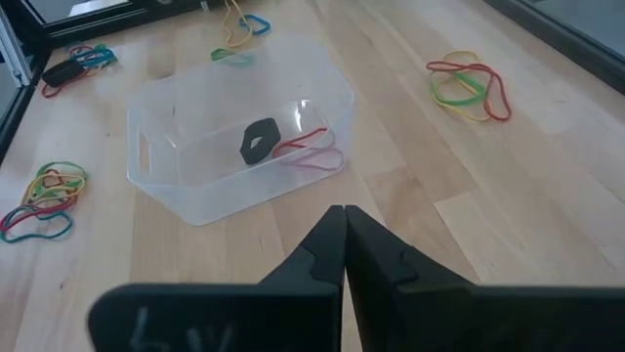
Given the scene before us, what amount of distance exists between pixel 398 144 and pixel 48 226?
378 millimetres

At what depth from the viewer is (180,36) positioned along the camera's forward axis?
54.3 cm

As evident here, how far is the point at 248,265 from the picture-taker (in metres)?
0.274

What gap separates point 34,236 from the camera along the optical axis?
326mm

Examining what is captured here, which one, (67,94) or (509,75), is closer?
(509,75)

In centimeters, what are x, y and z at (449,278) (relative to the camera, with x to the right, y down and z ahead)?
(2.7, 2.0, 6.2)

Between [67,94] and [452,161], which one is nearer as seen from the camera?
[452,161]

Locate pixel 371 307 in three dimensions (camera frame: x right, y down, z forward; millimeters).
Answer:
(15, 32, 76)

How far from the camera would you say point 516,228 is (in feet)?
0.852

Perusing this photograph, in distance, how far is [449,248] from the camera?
0.257m

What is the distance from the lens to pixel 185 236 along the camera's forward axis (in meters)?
0.300

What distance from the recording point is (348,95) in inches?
10.88

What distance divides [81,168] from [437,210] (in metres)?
0.400

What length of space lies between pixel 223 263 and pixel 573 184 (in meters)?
0.315

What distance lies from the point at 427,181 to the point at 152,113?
0.938ft

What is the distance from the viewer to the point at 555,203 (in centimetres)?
26.8

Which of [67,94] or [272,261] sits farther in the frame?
[67,94]

